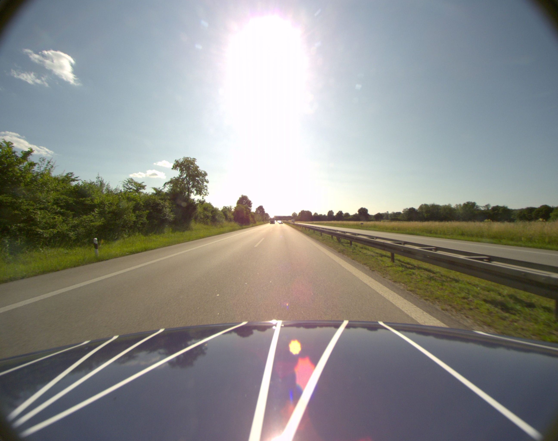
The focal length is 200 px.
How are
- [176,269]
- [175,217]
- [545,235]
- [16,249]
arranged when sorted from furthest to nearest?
[175,217]
[545,235]
[16,249]
[176,269]

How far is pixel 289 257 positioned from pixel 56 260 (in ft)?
35.8

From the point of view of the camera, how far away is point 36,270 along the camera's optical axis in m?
6.75

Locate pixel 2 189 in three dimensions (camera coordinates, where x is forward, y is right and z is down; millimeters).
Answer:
(9549, -13545, -1623)

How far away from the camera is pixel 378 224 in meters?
42.8

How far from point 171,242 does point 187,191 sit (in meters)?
19.5

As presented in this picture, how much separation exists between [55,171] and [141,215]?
247 inches

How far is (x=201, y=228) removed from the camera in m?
29.1

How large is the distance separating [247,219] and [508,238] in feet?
230

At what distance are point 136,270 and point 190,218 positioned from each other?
22.2 metres

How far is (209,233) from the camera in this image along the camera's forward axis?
25064 millimetres

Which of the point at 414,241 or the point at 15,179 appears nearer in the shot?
the point at 15,179

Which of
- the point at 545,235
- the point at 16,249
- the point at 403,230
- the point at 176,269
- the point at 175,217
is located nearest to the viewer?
the point at 176,269

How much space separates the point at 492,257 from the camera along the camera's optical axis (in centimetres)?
845

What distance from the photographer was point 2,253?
8532 millimetres

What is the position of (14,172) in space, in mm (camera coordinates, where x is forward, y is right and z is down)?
(9425, -12780, -2415)

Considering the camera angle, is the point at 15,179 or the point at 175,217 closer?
the point at 15,179

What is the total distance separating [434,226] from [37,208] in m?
35.5

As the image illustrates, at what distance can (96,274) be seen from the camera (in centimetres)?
665

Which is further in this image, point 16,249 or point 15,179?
point 15,179

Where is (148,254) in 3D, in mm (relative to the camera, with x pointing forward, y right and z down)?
(10669, -7142, 1741)

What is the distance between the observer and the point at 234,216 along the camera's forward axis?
5744 centimetres

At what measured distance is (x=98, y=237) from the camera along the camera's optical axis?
42.6 ft
